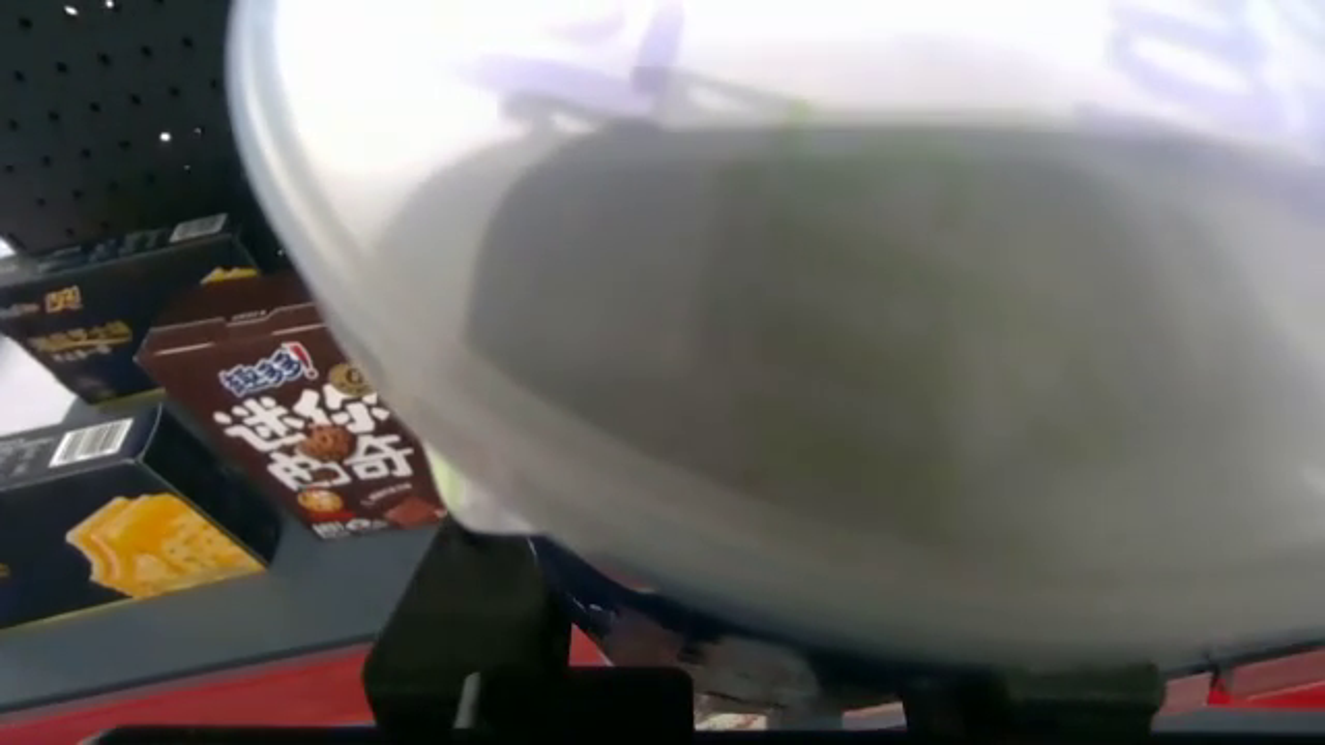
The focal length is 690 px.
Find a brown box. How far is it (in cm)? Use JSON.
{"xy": [241, 354], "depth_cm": 26.2}
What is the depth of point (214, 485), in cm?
32.6
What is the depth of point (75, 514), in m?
0.295
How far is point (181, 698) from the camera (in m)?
0.322
